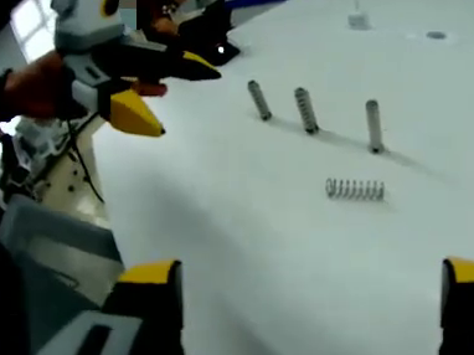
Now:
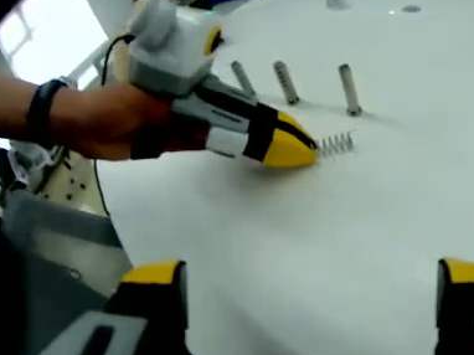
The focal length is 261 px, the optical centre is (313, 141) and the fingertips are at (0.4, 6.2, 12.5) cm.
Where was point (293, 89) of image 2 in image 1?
[313, 118]
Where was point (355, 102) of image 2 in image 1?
[378, 139]
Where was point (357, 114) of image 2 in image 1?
[379, 152]
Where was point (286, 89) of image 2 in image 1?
[305, 117]
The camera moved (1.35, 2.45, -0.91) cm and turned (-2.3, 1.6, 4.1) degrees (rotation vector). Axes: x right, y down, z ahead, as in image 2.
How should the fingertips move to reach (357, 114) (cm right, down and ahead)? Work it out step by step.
Same point in image 1: (379, 152)
Lens distortion: small
Corrected for the turn = (379, 152) rotated by (2.3, -1.6, -4.1) degrees = (372, 137)
Disparity in y = 137 − 114 = 23 px
Pixels from centre = 137 − 141 = -4 px
Depth = (focal length × move down − pixels from centre × move ahead) ÷ disparity = (261 × 2.45 − (-4) × (-0.91)) ÷ 23 = (639.45 − 3.64) ÷ 23 = 635.81 ÷ 23 = 27.6 cm
Right of the camera ≈ 4.8 cm
Down from the camera ≈ -2.9 cm
Offset = (right, down, depth) − fingertips = (4.8, -2.9, 27.6) − (0.4, 6.2, 12.5) = (4.4, -9.1, 15.1) cm
If I closed now, would that point be between the fingertips? no
